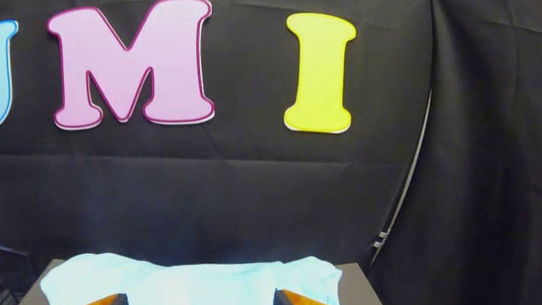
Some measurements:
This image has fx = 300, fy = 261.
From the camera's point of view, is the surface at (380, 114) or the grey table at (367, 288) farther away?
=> The surface at (380, 114).
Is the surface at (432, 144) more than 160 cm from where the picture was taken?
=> No.
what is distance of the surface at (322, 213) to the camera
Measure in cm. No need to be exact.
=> 72 cm.
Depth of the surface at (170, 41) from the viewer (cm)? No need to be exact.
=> 53 cm.
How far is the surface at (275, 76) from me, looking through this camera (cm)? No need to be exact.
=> 59 cm.
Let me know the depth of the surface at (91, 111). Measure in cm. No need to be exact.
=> 54 cm.
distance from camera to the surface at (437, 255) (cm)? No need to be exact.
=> 64 cm.
